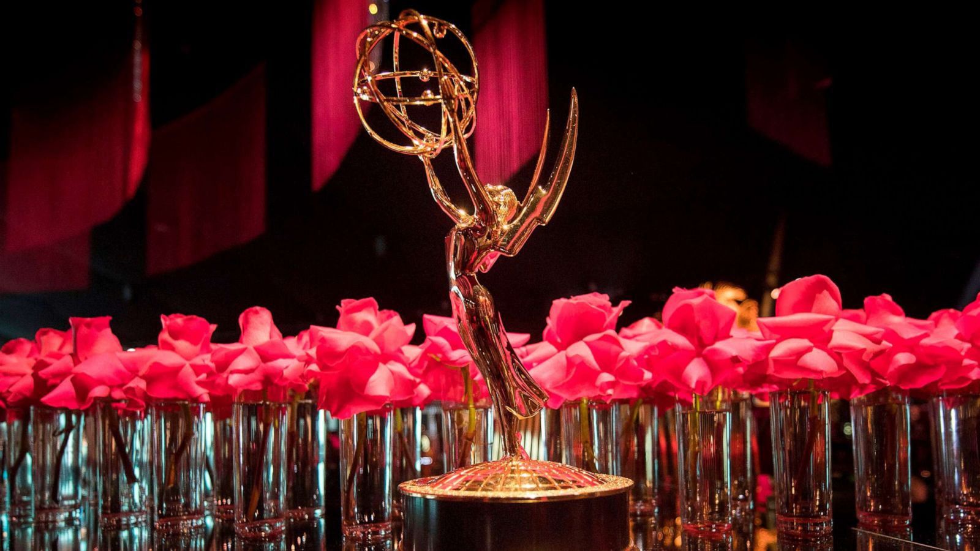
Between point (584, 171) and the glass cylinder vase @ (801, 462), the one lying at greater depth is point (584, 171).
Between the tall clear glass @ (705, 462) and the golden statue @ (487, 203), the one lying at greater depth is the tall clear glass.
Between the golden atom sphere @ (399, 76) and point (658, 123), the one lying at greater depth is point (658, 123).
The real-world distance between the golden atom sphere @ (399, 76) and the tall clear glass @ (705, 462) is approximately 41cm.
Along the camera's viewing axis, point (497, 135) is 156cm out.
